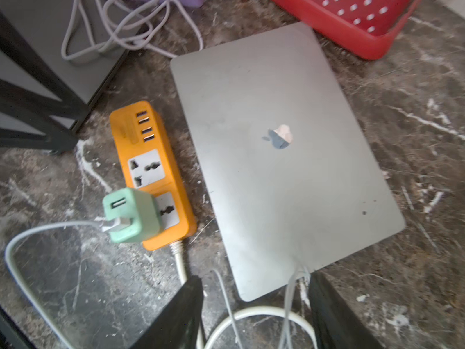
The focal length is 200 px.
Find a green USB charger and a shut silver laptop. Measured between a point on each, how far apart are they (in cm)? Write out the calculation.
Green USB charger: pixel (132, 215), depth ≈ 16.3 cm
Shut silver laptop: pixel (279, 181), depth ≈ 23.9 cm
Offset in the image plane ≈ 13.5 cm
Depth offset = 23.9 - 16.3 = 7.6 cm
Total distance = √(offset in the image plane² + depth offset²) = √(13.5² + 7.6²) = 15.5 cm
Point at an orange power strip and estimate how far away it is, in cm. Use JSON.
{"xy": [146, 144], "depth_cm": 22.3}
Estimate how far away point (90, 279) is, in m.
0.22
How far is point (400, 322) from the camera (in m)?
0.22
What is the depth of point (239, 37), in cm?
29.9
